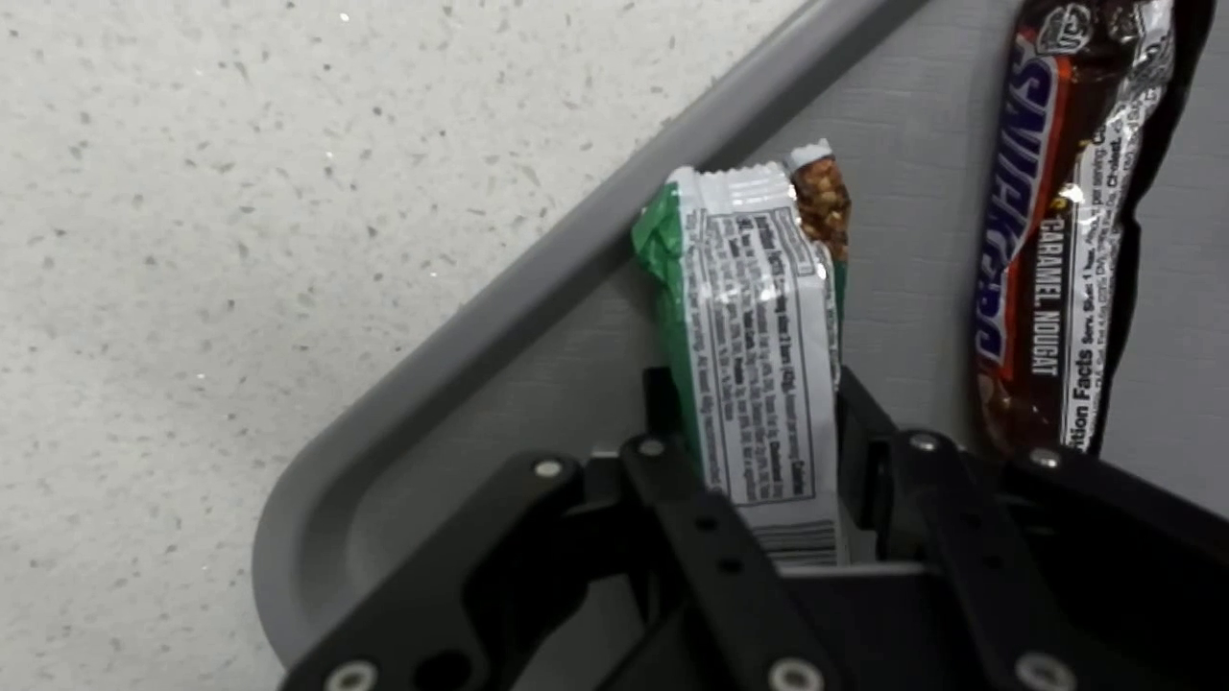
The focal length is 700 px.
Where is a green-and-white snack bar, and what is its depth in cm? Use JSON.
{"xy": [759, 289], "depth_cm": 14.3}
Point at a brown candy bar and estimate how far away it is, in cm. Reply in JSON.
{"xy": [1041, 241], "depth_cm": 16.9}
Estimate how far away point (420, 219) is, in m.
0.180
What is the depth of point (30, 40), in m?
0.163
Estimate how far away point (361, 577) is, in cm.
20.3
